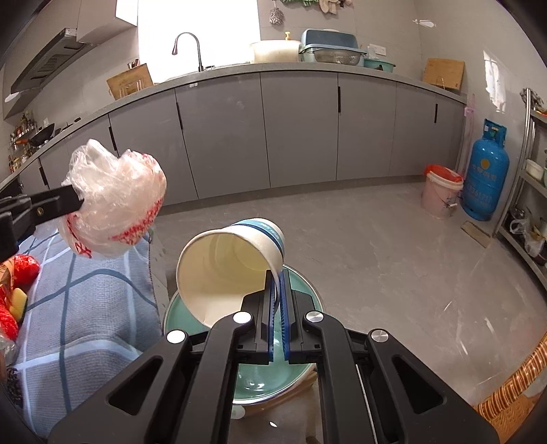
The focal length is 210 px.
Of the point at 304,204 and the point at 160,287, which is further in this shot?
the point at 304,204

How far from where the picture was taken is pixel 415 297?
63.5 centimetres

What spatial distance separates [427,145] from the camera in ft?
3.751

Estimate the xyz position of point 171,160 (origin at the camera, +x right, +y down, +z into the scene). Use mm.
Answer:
(-557, -346, 1012)

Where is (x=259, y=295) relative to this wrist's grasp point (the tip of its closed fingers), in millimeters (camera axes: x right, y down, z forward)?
(-8, -2, -32)

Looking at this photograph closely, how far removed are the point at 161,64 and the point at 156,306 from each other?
1.658 metres

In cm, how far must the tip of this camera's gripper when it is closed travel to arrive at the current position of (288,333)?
5.7

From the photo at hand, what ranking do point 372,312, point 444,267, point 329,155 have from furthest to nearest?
1. point 329,155
2. point 444,267
3. point 372,312

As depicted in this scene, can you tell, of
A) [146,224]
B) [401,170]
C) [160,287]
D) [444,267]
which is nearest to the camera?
[146,224]

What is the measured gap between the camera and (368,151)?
1.142 metres

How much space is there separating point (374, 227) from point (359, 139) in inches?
20.53

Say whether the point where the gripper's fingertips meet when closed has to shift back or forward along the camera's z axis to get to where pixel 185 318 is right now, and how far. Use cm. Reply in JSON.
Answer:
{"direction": "forward", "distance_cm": 14.9}

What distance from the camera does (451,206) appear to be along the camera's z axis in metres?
0.903

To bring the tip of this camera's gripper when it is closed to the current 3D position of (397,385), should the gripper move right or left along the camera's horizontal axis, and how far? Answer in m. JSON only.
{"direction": "right", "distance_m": 0.034}

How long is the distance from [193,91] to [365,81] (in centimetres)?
90.8

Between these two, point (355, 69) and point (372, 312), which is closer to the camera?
point (372, 312)

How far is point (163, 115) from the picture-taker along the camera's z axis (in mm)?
860

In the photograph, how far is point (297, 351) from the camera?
0.209 ft

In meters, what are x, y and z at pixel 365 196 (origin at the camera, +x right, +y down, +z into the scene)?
(0.566, -0.175, 1.219)

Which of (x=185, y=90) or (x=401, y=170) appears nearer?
(x=185, y=90)

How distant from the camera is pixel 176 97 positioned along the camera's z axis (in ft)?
2.694

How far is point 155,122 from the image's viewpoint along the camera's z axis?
34.33 inches

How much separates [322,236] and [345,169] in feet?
1.630

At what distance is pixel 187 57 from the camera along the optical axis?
103.7 cm

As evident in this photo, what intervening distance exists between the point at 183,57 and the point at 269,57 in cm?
75.5

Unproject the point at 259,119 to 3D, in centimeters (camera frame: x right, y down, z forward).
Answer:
(-7.0, -52.9, 96.6)

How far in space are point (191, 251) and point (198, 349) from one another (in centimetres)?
6.8
